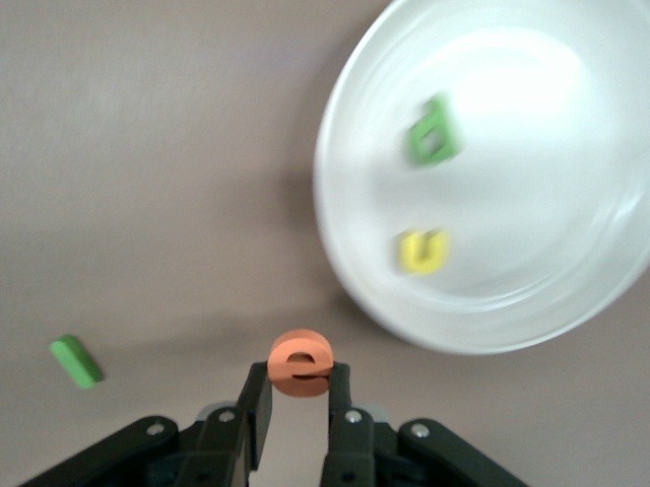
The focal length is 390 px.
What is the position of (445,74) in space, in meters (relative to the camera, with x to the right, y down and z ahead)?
(0.060, -0.087, 0.200)

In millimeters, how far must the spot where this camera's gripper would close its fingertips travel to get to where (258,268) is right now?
78

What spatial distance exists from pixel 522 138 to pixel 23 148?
257mm

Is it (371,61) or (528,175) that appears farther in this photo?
(528,175)

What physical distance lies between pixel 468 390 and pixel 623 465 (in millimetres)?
147

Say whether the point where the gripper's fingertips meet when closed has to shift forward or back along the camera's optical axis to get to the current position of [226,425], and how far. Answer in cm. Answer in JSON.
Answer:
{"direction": "back", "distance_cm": 5.1}

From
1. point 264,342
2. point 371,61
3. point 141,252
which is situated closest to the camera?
point 371,61

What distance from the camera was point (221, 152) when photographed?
0.660ft

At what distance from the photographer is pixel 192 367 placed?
0.23 metres

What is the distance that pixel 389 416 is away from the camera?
0.840 ft

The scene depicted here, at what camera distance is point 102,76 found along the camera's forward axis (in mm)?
186

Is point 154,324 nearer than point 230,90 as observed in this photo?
No

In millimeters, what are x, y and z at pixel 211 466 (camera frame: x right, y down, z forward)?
(-27, 51, 90)

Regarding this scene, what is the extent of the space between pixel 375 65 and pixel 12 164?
0.18 m

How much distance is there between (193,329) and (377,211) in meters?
0.12

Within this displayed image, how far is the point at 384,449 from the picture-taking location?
109 millimetres

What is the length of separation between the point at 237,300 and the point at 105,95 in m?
0.12

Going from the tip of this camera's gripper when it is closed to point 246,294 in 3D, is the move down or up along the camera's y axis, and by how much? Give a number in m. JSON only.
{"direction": "up", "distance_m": 0.032}

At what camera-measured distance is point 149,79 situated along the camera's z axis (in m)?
0.19

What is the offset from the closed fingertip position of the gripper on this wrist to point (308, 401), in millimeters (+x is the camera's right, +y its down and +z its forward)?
(-1, 38, 82)

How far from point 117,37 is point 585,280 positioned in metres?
0.28

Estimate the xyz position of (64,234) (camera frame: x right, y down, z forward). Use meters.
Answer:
(-0.137, -0.005, 0.203)

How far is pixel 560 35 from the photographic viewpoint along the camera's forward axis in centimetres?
19.9

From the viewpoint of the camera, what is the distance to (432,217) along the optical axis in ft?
0.72

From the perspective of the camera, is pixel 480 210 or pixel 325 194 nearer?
pixel 325 194

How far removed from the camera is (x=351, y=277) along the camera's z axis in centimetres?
19.8

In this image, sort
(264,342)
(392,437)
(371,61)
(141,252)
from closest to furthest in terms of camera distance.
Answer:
1. (392,437)
2. (371,61)
3. (141,252)
4. (264,342)
